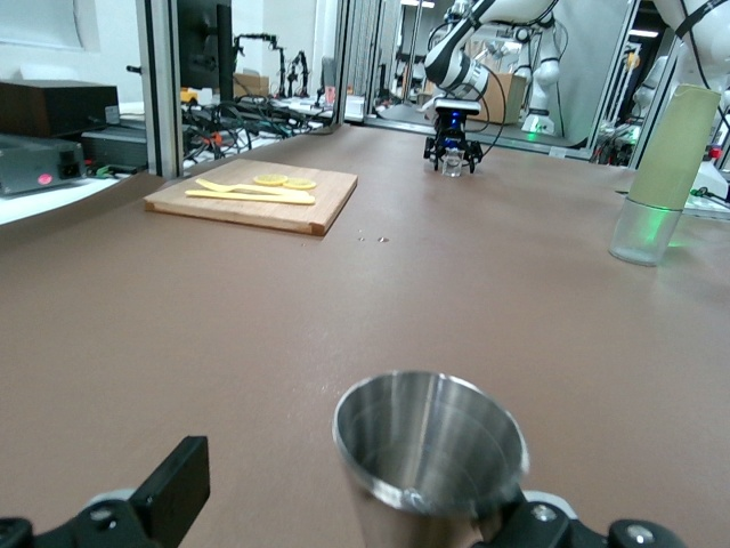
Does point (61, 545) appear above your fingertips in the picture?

No.

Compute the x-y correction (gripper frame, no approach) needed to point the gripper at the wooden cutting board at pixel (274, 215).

Correction is 112 millimeters to the left and 108 millimeters up.

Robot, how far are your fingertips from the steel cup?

Around 34 millimeters, I'd say.

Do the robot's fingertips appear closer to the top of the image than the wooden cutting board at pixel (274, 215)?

No.

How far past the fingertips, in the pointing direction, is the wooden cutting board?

About 415 millimeters, forward only.

